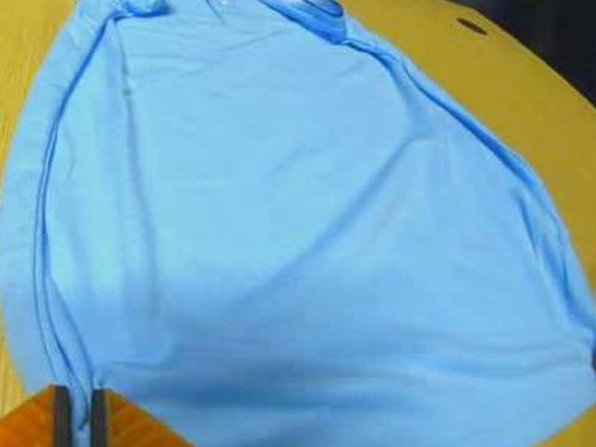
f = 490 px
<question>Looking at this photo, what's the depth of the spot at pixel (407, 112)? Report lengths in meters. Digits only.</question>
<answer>0.351</answer>
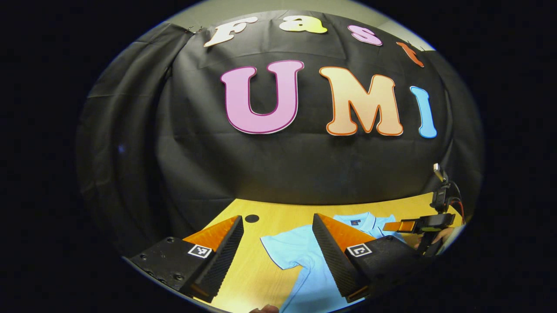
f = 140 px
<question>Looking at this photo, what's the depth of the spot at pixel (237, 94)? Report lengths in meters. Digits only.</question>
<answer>0.449</answer>
